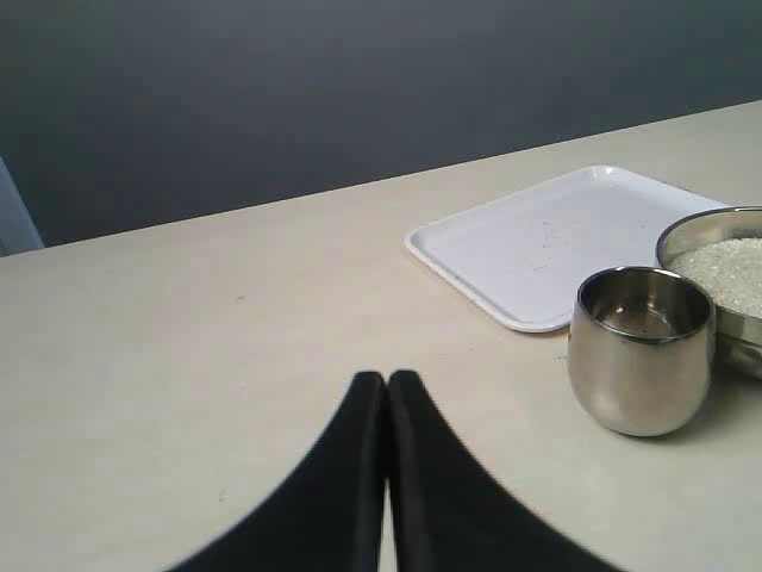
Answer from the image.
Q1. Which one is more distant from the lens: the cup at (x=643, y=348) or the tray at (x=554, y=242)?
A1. tray

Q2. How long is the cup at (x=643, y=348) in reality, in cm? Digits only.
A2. 10.9

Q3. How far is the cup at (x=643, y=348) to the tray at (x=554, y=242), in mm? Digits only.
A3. 250

